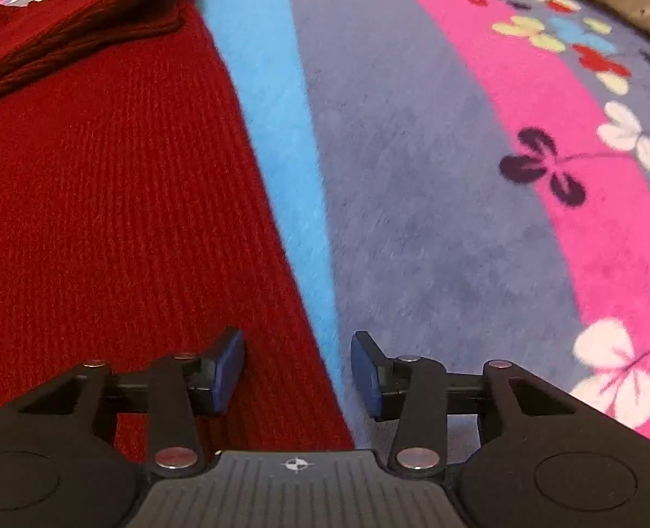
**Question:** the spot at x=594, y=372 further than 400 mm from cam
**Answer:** no

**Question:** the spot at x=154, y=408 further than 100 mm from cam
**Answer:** no

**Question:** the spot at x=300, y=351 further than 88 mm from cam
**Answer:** yes

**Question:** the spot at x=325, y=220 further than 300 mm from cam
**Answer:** no

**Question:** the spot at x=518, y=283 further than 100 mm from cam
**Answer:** yes

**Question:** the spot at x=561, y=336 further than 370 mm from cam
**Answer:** no

